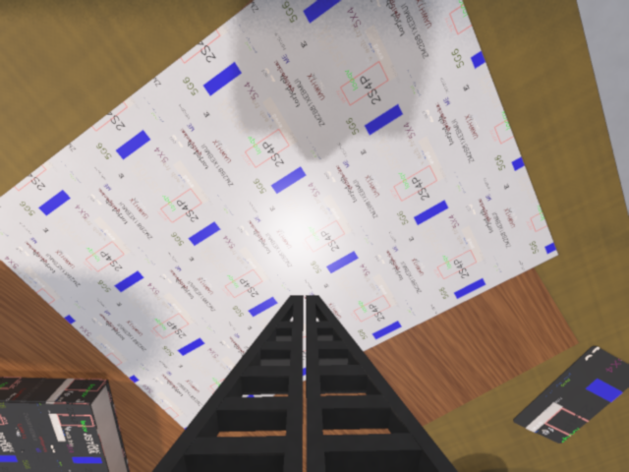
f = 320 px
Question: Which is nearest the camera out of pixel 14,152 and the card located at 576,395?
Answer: pixel 14,152

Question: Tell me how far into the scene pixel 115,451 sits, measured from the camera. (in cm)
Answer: 25 cm

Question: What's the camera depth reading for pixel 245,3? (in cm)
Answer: 15 cm

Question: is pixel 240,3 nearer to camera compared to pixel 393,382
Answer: yes

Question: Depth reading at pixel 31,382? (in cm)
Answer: 23 cm

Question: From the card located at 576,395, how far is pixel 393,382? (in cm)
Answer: 14 cm

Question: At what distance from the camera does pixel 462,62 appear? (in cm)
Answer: 16 cm

